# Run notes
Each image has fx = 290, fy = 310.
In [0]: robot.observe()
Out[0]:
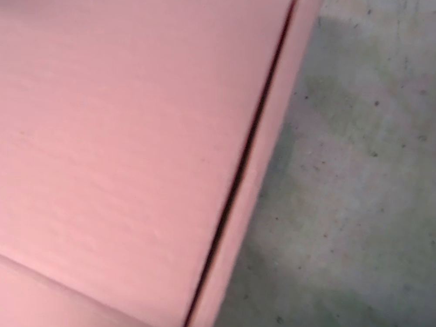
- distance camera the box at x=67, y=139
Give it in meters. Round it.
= 0.09
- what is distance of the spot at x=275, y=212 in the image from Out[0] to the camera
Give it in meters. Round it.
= 0.13
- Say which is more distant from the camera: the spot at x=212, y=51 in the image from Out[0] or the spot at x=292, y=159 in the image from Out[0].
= spot at x=292, y=159 in the image from Out[0]
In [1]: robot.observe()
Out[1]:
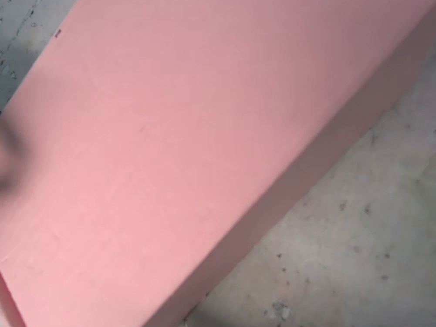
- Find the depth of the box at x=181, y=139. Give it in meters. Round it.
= 0.09
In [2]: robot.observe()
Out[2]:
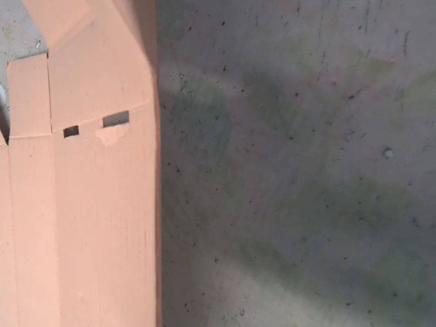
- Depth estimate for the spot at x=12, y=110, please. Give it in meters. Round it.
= 0.17
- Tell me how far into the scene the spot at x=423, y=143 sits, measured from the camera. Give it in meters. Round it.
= 0.15
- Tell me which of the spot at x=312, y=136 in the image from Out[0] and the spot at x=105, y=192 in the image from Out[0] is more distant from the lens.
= spot at x=312, y=136 in the image from Out[0]
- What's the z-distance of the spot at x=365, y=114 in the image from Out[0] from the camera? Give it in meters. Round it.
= 0.14
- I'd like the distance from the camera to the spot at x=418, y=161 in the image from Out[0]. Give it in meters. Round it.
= 0.13
